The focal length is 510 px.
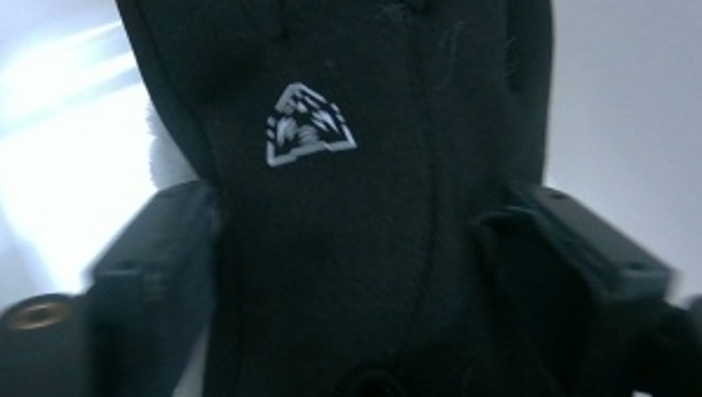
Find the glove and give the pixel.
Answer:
(355,299)

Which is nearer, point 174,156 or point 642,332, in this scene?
point 642,332

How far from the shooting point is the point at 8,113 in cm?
17.9

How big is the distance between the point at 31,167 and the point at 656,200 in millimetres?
240

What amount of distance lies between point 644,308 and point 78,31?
196mm

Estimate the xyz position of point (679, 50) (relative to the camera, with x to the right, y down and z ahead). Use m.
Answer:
(0.143, -0.064, 0.233)

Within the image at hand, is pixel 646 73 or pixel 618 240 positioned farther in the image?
pixel 646 73

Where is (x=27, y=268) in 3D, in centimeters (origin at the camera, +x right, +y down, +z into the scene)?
(-11.1, 2.4, 16.6)

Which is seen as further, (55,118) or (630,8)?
(630,8)

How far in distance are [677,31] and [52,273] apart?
0.27 m

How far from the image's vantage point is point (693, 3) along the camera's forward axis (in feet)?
0.79

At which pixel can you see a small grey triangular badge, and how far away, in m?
(308, 128), 0.122 m

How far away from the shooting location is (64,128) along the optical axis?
0.18 m

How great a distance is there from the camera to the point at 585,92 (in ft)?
0.72

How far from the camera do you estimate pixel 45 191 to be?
17.4 centimetres

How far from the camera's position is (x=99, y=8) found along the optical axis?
0.19 metres

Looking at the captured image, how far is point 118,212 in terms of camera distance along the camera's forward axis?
0.18 metres

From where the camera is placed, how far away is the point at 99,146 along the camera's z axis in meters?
0.18

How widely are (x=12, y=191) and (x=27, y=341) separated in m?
0.14
